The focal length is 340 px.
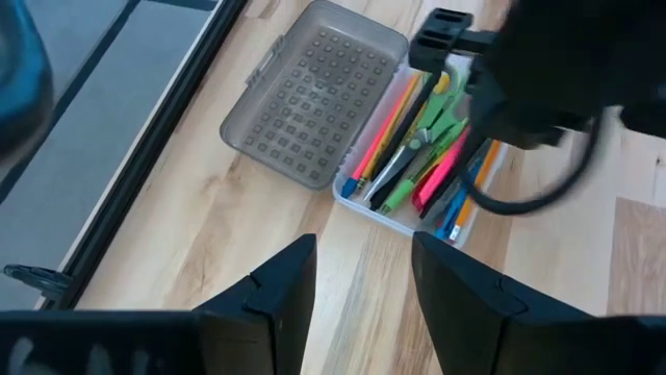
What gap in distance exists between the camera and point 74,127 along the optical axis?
1.533 m

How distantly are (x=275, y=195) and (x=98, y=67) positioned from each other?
1810 mm

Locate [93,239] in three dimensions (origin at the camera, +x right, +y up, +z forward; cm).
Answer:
(-26.6, -5.3, 36.6)

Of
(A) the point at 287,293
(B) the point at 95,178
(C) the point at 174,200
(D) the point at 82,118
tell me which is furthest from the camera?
(D) the point at 82,118

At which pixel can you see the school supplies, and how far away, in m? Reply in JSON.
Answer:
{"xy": [421, 156], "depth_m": 0.355}

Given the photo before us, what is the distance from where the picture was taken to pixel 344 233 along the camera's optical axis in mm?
346

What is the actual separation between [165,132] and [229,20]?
0.616 feet

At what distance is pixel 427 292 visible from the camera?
0.091 metres

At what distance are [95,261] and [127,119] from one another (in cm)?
138.8

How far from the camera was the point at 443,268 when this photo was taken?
0.081m

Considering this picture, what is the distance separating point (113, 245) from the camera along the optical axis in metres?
0.373

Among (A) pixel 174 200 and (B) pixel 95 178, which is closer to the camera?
(A) pixel 174 200

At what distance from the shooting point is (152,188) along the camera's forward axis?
1.290ft

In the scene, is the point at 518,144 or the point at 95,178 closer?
the point at 518,144

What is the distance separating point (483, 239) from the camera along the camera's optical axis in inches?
12.86

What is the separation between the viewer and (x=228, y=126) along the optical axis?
1.339 ft

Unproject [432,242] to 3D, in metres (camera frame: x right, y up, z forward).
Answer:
(0.028, -0.015, 0.096)

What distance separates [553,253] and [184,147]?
0.414m
